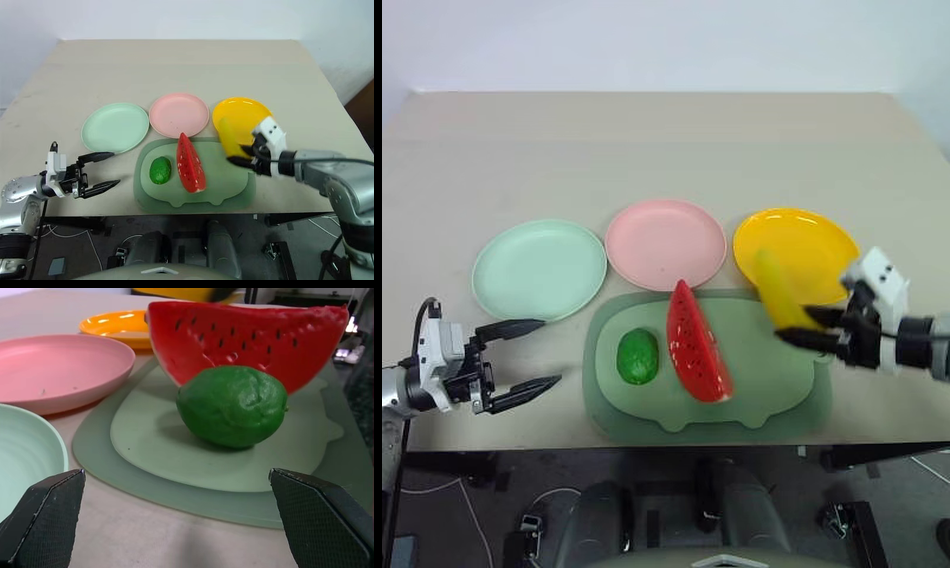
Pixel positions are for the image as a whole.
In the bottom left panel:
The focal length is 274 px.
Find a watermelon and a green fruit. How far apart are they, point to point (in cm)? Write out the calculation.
Watermelon: at (250, 340), depth: about 21.3 cm
Green fruit: at (232, 404), depth: about 15.9 cm
Offset across the image: about 6.9 cm
Depth offset = 21.3 - 15.9 = 5.4 cm
Straight-line distance = sqrt(offset across the image^2 + depth offset^2) = sqrt(6.9^2 + 5.4^2) = 8.8 cm
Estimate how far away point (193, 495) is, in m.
0.156
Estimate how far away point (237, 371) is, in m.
0.166
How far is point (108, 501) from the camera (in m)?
0.156
